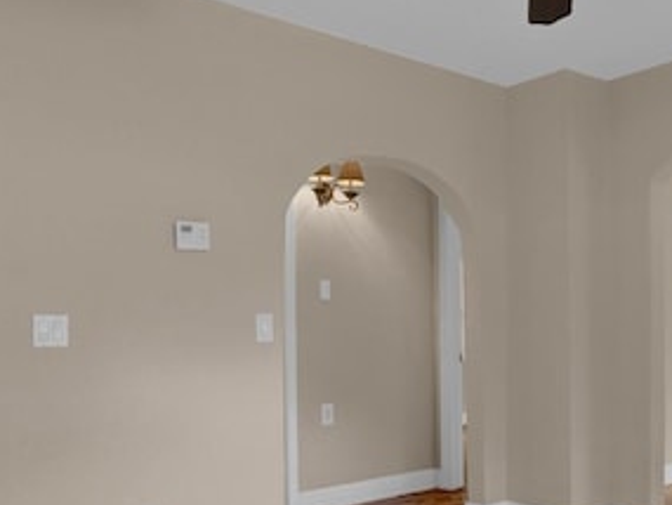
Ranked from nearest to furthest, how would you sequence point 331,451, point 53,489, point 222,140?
point 53,489, point 222,140, point 331,451

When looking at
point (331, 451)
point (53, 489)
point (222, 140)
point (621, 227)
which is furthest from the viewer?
point (331, 451)

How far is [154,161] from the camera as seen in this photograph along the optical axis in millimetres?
3235

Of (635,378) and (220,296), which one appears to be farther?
(635,378)

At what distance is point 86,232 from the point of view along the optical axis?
9.98 feet

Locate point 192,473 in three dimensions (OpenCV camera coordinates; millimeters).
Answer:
(-626, 978, 3158)

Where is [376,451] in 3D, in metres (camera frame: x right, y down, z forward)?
(0.30, 1.47, 5.16)

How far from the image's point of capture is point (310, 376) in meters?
4.94

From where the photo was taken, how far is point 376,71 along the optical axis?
13.1ft

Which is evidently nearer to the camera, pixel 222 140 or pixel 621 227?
pixel 222 140

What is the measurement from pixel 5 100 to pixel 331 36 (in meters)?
1.59

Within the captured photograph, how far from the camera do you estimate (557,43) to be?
3.81 meters

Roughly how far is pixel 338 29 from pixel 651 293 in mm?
2228

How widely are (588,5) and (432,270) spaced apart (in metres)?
2.62

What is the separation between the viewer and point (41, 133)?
300 centimetres

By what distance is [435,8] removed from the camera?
345 cm

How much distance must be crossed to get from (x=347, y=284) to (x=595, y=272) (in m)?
1.76

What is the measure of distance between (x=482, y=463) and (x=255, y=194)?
2.11 metres

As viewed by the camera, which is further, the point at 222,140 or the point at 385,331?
the point at 385,331

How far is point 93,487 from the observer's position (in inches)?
115

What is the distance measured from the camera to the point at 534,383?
4208 mm

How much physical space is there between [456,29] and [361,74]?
549mm

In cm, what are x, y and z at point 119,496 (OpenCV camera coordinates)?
(-88, 101, 297)
